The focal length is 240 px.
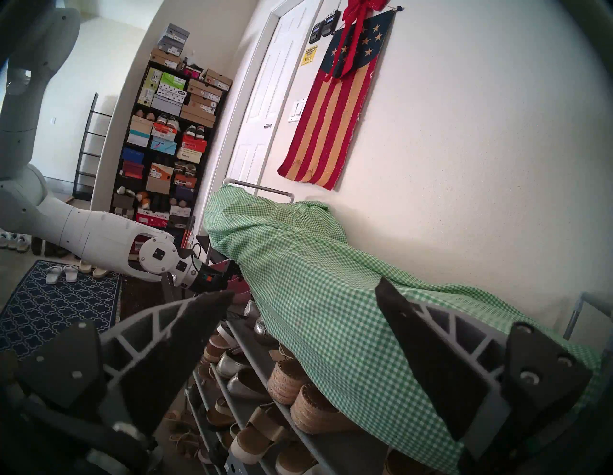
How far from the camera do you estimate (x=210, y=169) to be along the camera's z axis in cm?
198.3

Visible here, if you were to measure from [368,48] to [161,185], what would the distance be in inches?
77.71

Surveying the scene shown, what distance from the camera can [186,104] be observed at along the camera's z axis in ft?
6.270

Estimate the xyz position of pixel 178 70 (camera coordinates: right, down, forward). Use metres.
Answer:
(-1.088, -1.415, 1.793)

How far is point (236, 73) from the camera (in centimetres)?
201.0

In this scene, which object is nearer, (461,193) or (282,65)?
(461,193)

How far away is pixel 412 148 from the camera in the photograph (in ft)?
1.950

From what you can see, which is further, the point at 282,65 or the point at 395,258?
the point at 282,65

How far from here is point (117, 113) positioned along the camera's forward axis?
5.747 feet

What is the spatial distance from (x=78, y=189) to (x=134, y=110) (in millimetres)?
3045

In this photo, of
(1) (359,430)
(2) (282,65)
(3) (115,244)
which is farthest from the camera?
(2) (282,65)

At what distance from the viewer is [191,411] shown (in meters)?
0.856

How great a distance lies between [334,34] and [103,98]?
4438 millimetres

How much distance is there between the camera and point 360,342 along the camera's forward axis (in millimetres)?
226

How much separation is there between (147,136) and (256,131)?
1.022m

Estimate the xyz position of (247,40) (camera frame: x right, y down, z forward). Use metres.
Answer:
(-0.531, -1.835, 1.984)

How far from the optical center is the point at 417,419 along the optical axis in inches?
6.97

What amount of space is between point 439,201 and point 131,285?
1.826 meters

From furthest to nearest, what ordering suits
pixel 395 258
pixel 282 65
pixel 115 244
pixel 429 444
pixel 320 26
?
1. pixel 282 65
2. pixel 320 26
3. pixel 395 258
4. pixel 115 244
5. pixel 429 444

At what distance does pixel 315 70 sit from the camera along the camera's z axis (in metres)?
1.017

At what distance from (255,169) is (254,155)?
154mm

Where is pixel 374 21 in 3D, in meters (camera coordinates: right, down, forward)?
(0.274, -0.807, 0.760)

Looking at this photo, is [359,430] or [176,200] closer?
[359,430]
